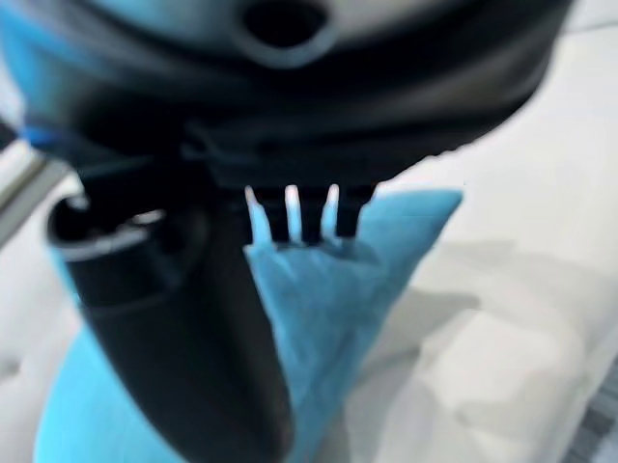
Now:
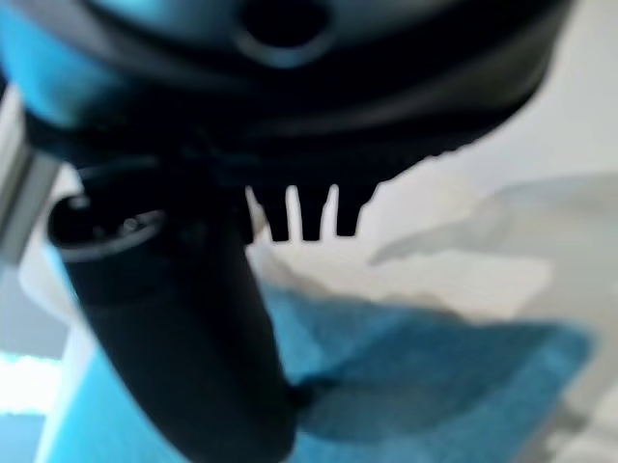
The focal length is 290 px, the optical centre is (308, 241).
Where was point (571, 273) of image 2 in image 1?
hidden
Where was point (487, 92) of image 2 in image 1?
on the gripper
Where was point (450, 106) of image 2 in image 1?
on the gripper
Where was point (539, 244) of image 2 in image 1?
hidden
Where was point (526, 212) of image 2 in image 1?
hidden
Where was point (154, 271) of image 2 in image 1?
on the gripper
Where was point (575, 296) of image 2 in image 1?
hidden
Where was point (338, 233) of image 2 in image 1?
on the gripper
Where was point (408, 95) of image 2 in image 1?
on the gripper
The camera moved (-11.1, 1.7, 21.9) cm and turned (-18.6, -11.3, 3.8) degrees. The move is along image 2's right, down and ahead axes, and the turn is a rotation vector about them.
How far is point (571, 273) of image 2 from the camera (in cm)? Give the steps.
Match in image 1: hidden, so can't triangulate
Estimated depth ≈ 17.5 cm
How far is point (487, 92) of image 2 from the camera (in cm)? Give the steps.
Match in image 1: it moves with the camera, so can't triangulate
Estimated depth ≈ 5.2 cm
